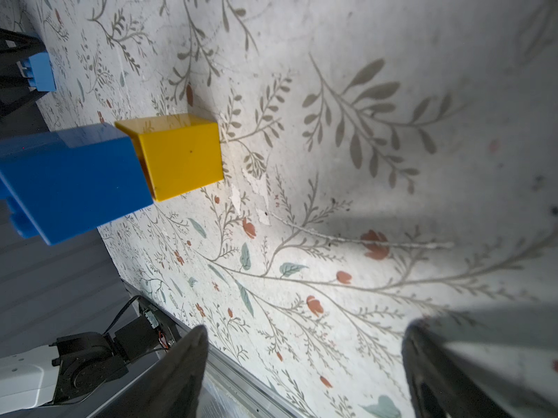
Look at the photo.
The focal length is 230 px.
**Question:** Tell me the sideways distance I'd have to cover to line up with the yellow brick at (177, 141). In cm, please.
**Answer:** Close to 6.5 centimetres left.

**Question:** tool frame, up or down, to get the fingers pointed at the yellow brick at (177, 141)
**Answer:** In the end effector's frame, pointing straight at the yellow brick at (177, 141) requires the gripper to move up.

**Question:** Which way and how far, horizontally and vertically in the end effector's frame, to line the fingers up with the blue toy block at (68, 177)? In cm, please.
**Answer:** Move the gripper 9.2 centimetres left and 5.7 centimetres up.

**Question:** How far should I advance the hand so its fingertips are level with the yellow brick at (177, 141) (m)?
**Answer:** That'd be 0.053 metres.

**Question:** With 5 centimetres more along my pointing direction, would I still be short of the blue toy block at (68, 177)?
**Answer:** no

